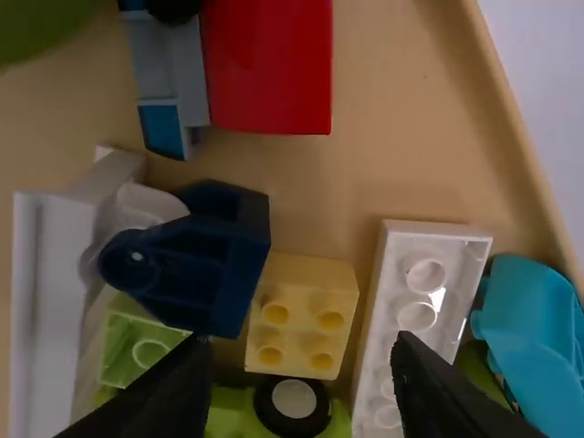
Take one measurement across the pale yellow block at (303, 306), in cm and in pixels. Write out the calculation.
True span: about 4.1 cm
Edge pixels: (294, 376), (310, 256)
Span in the image = sqrt((310 - 294)^2 + (376 - 256)^2) = 121 px
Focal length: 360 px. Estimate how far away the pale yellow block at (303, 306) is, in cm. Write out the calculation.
Distance from the camera = focal length * true span / span in the image = 360 * 4.1 / 121 = 12.2 cm
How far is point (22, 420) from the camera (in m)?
0.097
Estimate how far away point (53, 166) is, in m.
0.111
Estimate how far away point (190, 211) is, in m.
0.100
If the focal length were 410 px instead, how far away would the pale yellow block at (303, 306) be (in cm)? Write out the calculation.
Distance from the camera = focal length * true span / span in the image = 410 * 4.1 / 121 = 13.9 cm
